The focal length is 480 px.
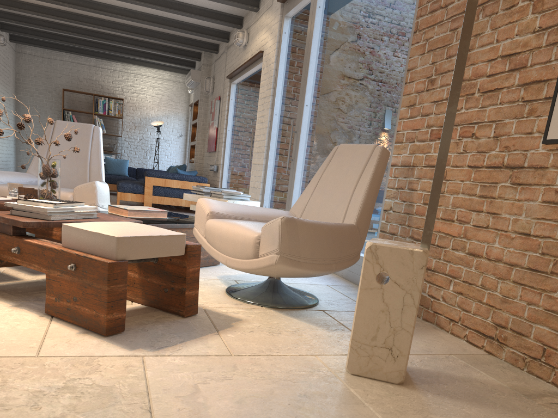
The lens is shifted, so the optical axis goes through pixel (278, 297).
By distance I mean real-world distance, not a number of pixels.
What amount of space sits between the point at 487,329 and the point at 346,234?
87cm

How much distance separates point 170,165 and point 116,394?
11.7 meters

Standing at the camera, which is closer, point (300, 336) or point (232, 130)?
point (300, 336)

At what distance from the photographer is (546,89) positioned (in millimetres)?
2068

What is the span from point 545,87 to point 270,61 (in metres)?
4.43

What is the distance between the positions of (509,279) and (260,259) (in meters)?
1.19

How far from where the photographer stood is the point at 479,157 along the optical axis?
243 cm

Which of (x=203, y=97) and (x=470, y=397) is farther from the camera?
(x=203, y=97)

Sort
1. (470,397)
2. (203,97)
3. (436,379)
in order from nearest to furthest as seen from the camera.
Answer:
1. (470,397)
2. (436,379)
3. (203,97)

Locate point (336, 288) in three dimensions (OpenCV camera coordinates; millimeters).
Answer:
(415, -63, 3429)

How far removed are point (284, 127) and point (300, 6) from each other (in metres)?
1.24

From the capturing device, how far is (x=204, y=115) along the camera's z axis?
9636 millimetres

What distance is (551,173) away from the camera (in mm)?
2030

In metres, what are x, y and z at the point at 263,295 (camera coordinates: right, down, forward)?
(-0.09, -0.01, 2.77)

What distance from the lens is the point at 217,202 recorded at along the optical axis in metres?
3.05

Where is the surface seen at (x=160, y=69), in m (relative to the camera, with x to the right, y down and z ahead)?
(-2.74, -5.28, 10.99)

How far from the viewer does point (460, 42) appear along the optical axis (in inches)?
63.7

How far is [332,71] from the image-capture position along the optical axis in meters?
4.37

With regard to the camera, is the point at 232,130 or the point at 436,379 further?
the point at 232,130

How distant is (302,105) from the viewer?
487 centimetres

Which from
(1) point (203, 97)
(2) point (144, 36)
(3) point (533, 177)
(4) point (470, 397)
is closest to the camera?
(4) point (470, 397)

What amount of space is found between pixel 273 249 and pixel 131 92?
1100cm

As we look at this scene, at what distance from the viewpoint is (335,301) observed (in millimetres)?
3039
